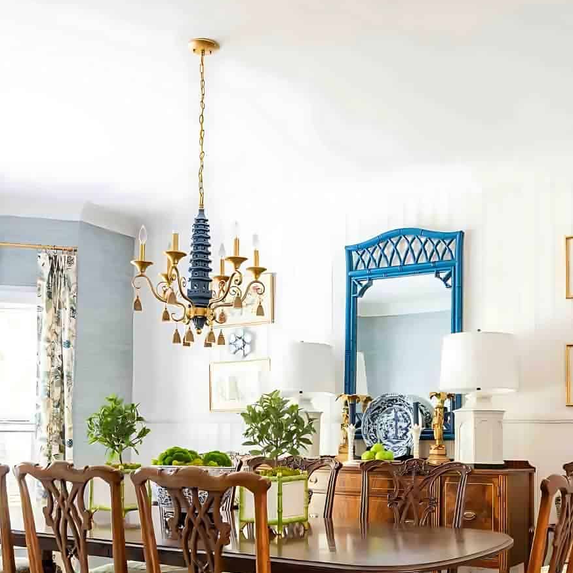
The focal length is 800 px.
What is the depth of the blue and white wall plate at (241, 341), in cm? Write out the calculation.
Endpoints: (240, 328), (240, 358)
True span: about 22.1 cm
Span in the image = 358 - 328 = 30 px
Distance = focal length * true span / span in the image = 800 * 22.1 / 30 = 589.3 cm
